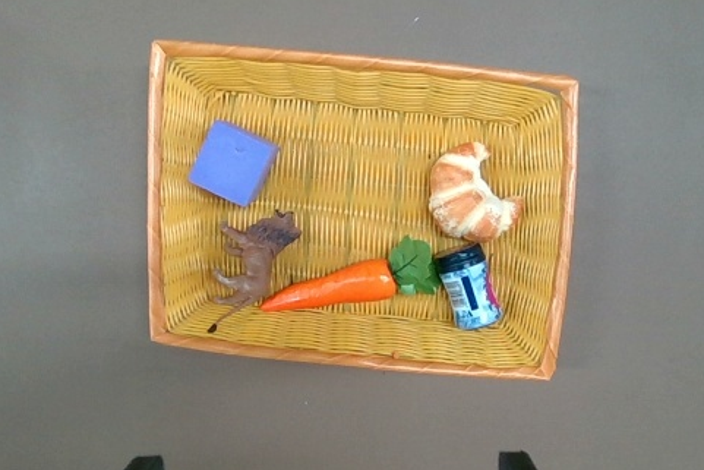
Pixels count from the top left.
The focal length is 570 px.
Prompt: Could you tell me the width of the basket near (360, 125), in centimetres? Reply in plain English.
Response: The breadth of the basket near (360, 125) is about 39 cm.

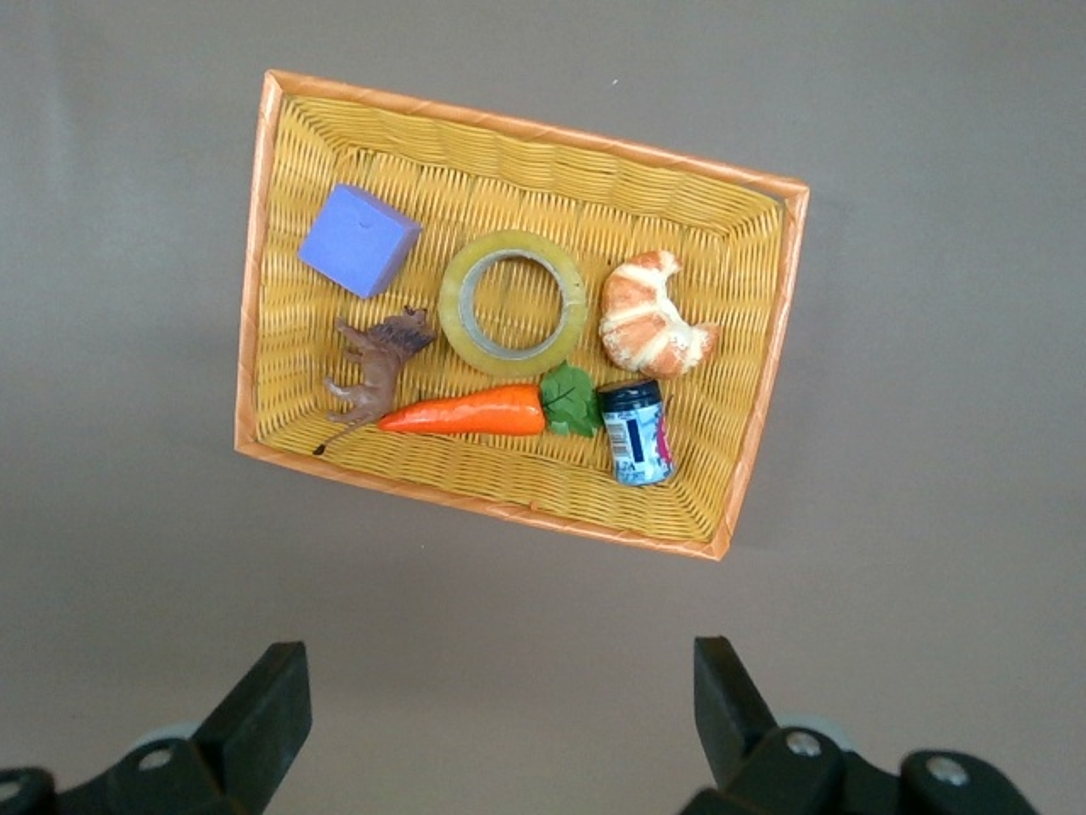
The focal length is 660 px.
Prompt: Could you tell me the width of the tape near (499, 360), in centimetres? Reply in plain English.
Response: The breadth of the tape near (499, 360) is about 11 cm.

